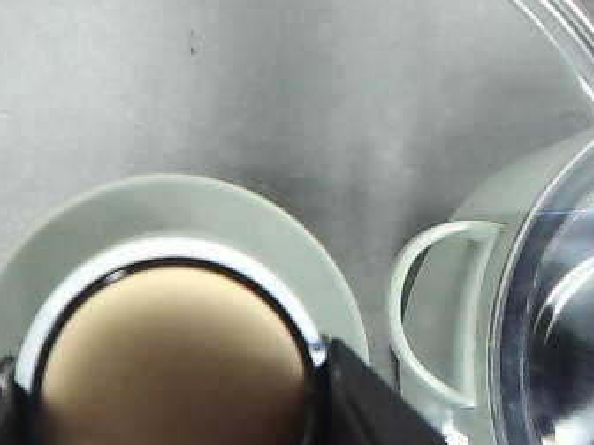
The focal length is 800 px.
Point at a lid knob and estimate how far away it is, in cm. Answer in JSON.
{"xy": [177, 414], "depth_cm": 11.0}
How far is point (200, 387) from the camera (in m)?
0.11
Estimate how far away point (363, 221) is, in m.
0.45
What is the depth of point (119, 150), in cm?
46.6
